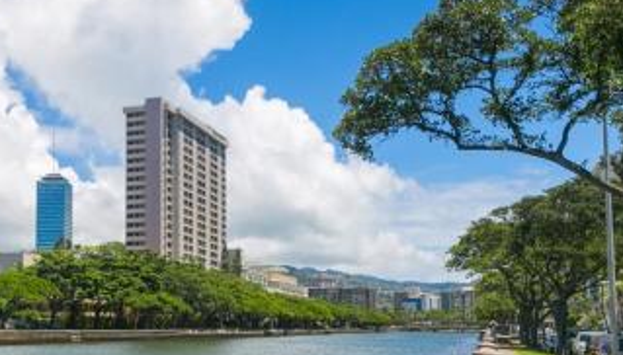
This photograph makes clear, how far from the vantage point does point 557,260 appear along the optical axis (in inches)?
1947

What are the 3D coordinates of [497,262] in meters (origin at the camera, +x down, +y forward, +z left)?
(5.52, 59.09, -11.62)

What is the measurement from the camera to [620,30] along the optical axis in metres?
15.6

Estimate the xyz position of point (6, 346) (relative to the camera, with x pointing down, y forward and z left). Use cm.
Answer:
(1418, 7130, 2558)

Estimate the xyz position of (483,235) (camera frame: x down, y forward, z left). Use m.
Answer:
(3.72, 58.24, -10.60)

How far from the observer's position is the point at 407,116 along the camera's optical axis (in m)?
19.9

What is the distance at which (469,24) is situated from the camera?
62.5ft

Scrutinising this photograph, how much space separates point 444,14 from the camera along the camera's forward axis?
19246 millimetres

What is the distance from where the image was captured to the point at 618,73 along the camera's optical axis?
16.3m

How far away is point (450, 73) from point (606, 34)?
4.17 meters

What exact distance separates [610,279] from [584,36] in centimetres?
1923

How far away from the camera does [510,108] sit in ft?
63.5

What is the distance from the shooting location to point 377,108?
19738 millimetres

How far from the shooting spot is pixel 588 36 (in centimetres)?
1590
